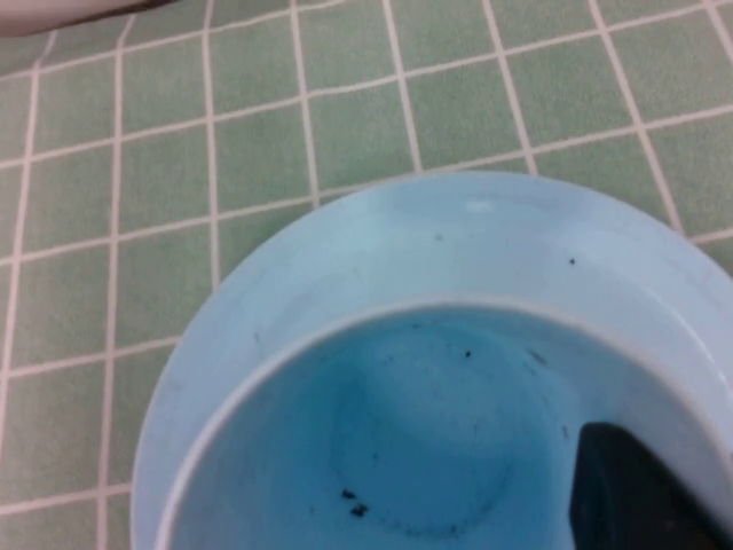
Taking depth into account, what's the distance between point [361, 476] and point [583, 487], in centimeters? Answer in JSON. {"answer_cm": 8.6}
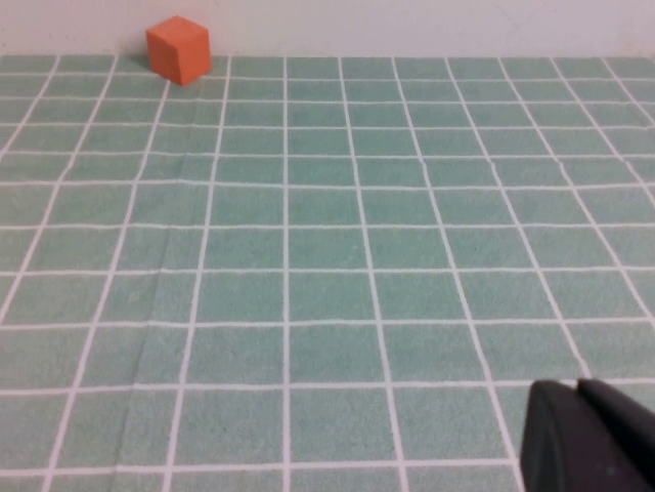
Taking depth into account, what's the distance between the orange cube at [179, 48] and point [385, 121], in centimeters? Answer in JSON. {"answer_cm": 17.2}
